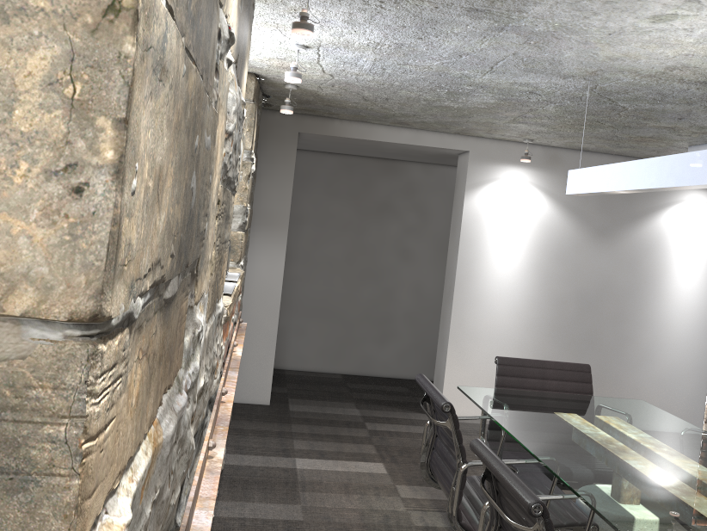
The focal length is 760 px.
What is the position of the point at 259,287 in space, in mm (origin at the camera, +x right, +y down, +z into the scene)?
(-685, 162, 5608)

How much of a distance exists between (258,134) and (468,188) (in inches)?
63.7

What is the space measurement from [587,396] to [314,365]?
3.84m

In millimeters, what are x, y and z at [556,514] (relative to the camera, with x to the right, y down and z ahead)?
(703, 862, 2644)

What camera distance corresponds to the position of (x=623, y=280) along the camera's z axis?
592 centimetres

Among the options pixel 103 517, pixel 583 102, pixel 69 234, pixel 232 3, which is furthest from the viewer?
pixel 583 102

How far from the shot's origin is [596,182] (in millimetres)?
3145

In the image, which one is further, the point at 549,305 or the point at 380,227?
the point at 380,227

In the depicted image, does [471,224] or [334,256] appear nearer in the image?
[471,224]

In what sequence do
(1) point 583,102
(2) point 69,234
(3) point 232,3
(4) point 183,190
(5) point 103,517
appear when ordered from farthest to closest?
(1) point 583,102 → (3) point 232,3 → (4) point 183,190 → (5) point 103,517 → (2) point 69,234

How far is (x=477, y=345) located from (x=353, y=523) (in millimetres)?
2497

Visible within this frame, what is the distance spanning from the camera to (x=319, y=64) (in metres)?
3.75

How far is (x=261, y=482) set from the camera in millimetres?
4025

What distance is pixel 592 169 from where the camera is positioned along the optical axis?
320cm

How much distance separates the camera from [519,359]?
362cm

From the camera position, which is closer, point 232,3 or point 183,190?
point 183,190

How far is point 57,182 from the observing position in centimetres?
56

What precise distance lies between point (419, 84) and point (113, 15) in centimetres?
353

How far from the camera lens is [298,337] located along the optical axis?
7038mm

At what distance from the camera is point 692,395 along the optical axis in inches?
238

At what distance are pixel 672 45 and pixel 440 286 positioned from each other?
4594mm

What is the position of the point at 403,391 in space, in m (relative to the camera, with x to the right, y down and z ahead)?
(0.44, 1.09, 6.63)

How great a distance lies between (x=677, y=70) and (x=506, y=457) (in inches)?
70.1
